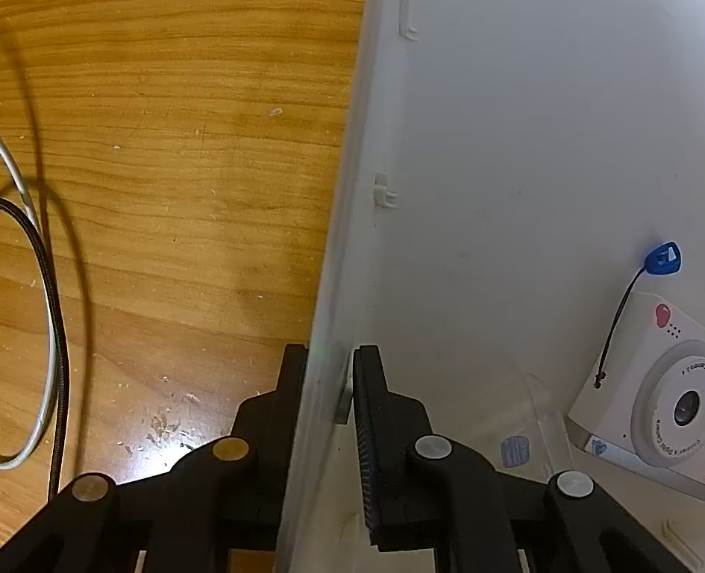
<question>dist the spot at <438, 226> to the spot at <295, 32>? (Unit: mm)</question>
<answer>173</answer>
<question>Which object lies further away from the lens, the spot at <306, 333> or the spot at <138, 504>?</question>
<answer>spot at <306, 333></answer>
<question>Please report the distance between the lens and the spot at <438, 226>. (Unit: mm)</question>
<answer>142</answer>
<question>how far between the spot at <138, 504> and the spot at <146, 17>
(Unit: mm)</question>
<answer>287</answer>
